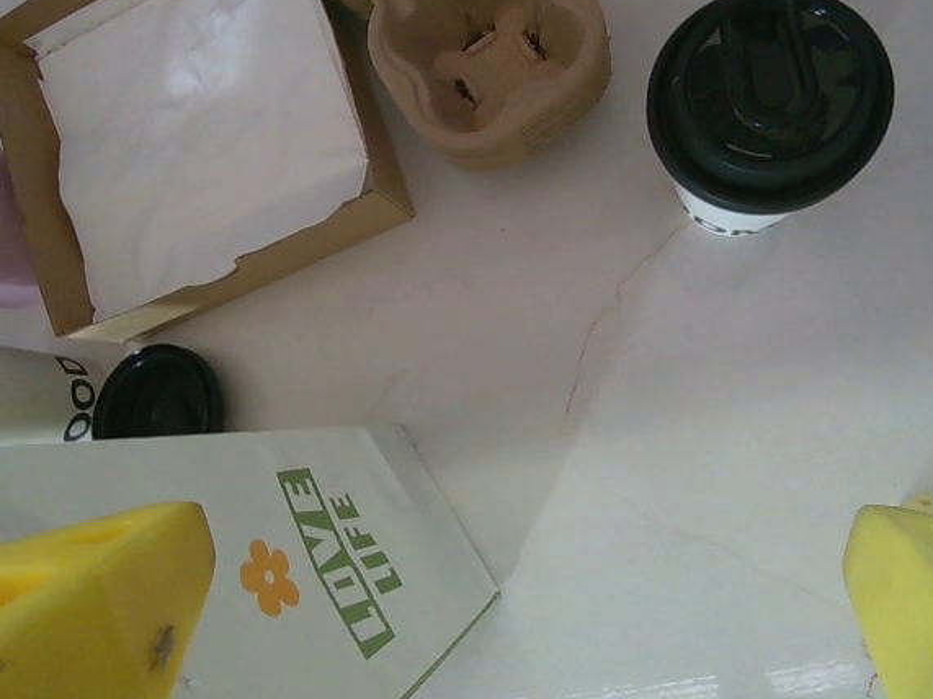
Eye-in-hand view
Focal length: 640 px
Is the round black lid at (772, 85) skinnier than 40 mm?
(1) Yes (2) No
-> (2)
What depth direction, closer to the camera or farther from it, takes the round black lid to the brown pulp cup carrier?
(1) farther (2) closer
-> (1)
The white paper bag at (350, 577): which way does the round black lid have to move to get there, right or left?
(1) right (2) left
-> (2)
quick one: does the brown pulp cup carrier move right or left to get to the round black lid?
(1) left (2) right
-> (2)
